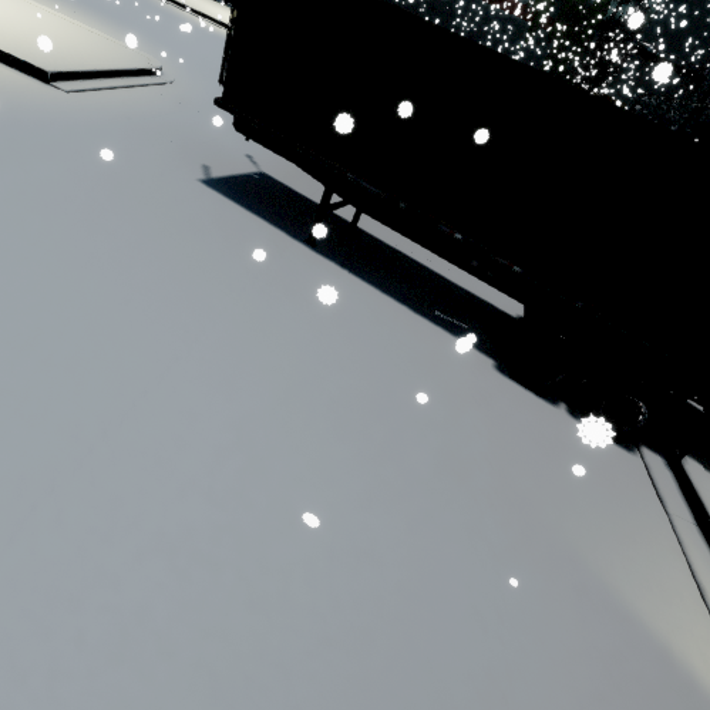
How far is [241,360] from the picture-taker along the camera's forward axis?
17.3 feet

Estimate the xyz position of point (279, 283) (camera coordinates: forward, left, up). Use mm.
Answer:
(6987, 1189, 1075)

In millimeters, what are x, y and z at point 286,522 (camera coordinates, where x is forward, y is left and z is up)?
(3858, 609, -1473)

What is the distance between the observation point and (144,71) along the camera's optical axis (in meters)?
12.7

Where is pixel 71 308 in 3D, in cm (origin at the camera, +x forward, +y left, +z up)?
(484, 316, 52)

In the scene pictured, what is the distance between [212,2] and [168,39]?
19628 mm

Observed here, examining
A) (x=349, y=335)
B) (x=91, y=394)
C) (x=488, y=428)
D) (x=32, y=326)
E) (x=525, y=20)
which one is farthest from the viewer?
(x=525, y=20)

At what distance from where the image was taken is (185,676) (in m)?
2.72

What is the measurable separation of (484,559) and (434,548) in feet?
1.79

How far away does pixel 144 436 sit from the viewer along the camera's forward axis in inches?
155

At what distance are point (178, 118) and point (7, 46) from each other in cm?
375

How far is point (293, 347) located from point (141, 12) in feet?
77.6

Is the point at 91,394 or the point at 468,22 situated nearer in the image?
the point at 91,394

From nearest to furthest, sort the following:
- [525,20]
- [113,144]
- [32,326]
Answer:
[32,326], [113,144], [525,20]

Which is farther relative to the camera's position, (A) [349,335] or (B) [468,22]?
(B) [468,22]

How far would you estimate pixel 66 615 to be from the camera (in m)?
2.69

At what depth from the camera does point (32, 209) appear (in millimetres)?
5965

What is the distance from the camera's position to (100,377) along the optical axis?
4.26m

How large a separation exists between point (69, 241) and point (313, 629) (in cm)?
552

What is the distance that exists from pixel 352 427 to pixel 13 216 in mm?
5172

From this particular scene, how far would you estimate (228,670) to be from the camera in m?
2.83

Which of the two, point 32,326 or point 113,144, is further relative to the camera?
point 113,144

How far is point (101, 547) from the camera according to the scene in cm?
309
